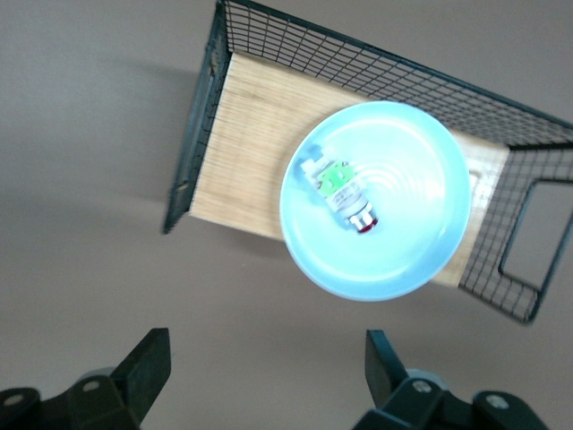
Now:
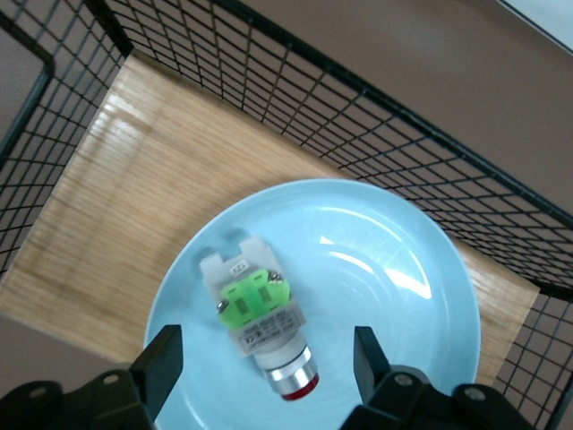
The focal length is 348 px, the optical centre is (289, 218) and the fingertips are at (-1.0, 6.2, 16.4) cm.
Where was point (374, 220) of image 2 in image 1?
[396, 123]
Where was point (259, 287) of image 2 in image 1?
[337, 171]
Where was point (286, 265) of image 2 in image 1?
[348, 160]
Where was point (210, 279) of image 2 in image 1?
[309, 173]
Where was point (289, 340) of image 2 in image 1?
[358, 199]
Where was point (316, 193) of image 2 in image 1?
[357, 114]
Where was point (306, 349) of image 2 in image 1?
[369, 203]
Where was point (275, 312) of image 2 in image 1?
[349, 183]
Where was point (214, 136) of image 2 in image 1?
[291, 92]
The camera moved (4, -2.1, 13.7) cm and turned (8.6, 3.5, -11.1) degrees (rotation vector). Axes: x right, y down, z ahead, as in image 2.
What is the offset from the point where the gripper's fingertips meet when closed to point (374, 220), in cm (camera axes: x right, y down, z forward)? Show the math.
Match in image 1: (396, 123)
Lens distortion: small
Corrected for the turn = (396, 123) rotated by (-8.6, -3.5, 11.1) degrees = (382, 197)
Disparity in y = 197 − 220 = -23 px
Pixels from centre = 197 − 218 = -21 px
Depth = (focal length × move down − pixels from centre × move ahead) / disparity = (348 × (-2.1) − (-21) × 13.7) / (-23) = (-730.8 − (-287.7)) / (-23) = -443.1 / (-23) = 19.3 cm
Right of the camera = (x − centre x) × depth / focal length = (374 − 289) × 19.3 / 348 = 4.7 cm
Down from the camera = (y − centre y) × depth / focal length = (220 − 218) × 19.3 / 348 = 0.1 cm
Offset = (right, down, depth) − fingertips = (4.7, 0.1, 19.3) − (-1.0, 6.2, 16.4) = (5.7, -6.1, 2.9) cm
Is that point where the fingertips would close? no
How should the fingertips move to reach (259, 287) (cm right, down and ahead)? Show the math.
Match in image 1: (337, 171)
Lens distortion: small
Corrected for the turn = (337, 171) rotated by (-8.6, -3.5, 11.1) degrees = (318, 231)
Disparity in x = 318 − 259 = 59 px
Pixels from centre = 318 − 289 = 29 px
Depth = (focal length × move right − pixels from centre × move ahead) / disparity = (348 × 4 − 29 × 13.7) / 59 = (1392 − 397.3) / 59 = 994.7 / 59 = 16.9 cm
Right of the camera = (x − centre x) × depth / focal length = (259 − 289) × 16.9 / 348 = -1.5 cm
Down from the camera = (y − centre y) × depth / focal length = (287 − 218) × 16.9 / 348 = 3.4 cm
Offset = (right, down, depth) − fingertips = (-1.5, 3.4, 16.9) − (-1.0, 6.2, 16.4) = (-0.5, -2.8, 0.5) cm
Is that point where the fingertips would close? no
